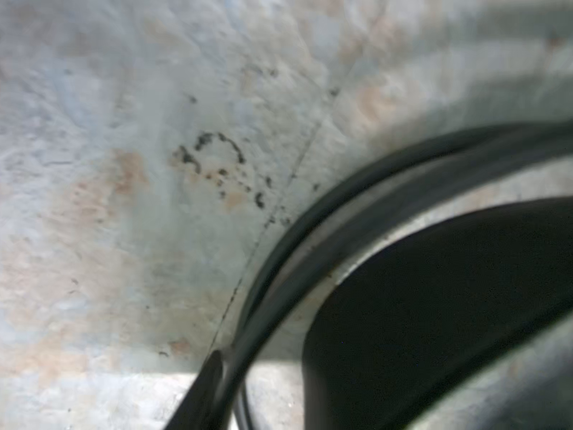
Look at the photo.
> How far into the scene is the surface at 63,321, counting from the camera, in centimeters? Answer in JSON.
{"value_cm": 8.0}
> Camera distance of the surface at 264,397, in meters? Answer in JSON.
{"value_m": 0.100}
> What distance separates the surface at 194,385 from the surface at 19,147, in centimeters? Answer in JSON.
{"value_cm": 8.4}
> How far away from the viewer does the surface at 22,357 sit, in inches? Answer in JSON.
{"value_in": 3.2}
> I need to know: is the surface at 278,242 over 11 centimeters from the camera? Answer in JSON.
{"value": false}
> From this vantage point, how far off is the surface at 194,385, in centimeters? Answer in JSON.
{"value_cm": 6.6}
